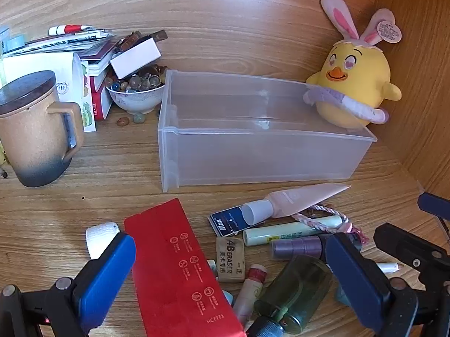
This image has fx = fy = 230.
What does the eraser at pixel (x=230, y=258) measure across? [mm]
Roughly 24 millimeters
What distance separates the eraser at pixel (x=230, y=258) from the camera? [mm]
Roughly 178 millimeters
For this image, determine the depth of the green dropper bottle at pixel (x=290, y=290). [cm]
Roughly 13.5 centimeters
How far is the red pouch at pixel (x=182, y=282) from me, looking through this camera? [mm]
Roughly 131 millimeters
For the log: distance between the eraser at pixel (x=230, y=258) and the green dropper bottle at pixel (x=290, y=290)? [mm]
Roughly 60 millimeters
